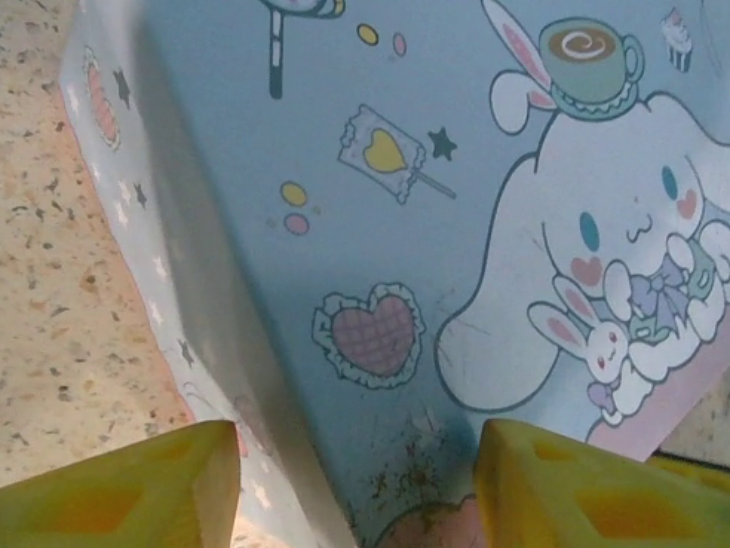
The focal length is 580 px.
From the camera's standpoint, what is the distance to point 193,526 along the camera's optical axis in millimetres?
71

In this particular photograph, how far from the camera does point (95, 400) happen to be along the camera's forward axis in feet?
0.430

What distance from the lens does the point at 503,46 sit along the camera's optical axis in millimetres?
107

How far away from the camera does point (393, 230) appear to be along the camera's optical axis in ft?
0.295

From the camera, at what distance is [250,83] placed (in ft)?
0.258

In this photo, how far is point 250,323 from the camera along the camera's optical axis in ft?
0.270

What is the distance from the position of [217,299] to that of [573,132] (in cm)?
7.8

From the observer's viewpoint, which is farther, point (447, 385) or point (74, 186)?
point (74, 186)

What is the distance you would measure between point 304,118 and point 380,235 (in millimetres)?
21

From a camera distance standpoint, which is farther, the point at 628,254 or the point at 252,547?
the point at 252,547

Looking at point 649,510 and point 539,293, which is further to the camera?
point 539,293

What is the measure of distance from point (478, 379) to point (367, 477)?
0.025m

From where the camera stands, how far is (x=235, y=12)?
78 millimetres

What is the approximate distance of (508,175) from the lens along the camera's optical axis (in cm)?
10.5

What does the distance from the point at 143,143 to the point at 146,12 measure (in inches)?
0.95

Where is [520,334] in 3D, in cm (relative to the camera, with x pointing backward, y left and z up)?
(-10.3, -2.7, -1.1)

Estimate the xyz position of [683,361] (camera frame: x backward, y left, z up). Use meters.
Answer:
(-0.129, -0.070, -0.019)

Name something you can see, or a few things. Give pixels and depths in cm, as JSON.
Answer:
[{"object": "tin box", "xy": [468, 110], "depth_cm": 10.1}]
